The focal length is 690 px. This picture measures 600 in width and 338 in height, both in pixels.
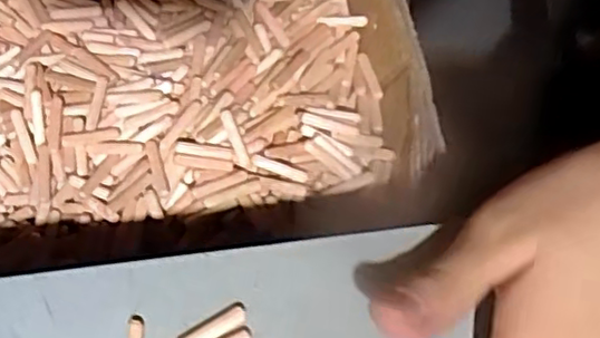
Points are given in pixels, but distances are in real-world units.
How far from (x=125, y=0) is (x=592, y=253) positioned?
23.9 cm

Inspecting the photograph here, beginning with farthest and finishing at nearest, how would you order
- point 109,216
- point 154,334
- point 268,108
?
point 268,108
point 109,216
point 154,334

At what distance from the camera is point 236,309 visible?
269 mm

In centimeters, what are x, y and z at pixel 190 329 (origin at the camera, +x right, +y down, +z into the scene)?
(-4.2, 6.1, 26.4)

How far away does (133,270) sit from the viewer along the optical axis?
265mm

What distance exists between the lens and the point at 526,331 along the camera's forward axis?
10.61 inches

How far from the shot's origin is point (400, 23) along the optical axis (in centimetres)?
38.4

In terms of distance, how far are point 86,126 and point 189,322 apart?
11.9cm

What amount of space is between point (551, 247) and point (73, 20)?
0.248 m

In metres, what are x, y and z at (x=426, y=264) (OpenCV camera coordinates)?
(0.044, 0.034, 0.271)

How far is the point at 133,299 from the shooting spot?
26.3 cm

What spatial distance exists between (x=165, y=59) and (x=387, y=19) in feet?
0.404

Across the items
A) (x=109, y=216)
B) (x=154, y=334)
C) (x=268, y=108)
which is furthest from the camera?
(x=268, y=108)

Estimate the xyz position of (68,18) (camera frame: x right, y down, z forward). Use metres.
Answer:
(-0.124, -0.082, 0.353)

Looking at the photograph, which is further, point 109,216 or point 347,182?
point 347,182

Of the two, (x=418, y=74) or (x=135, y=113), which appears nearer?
(x=135, y=113)

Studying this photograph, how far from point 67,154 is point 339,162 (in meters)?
0.137

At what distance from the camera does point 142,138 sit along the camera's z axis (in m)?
0.336

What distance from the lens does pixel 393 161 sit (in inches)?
15.08

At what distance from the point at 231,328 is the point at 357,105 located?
0.171 meters

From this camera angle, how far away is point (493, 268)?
26.7cm

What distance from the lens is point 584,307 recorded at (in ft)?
0.884

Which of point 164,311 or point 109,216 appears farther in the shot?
point 109,216
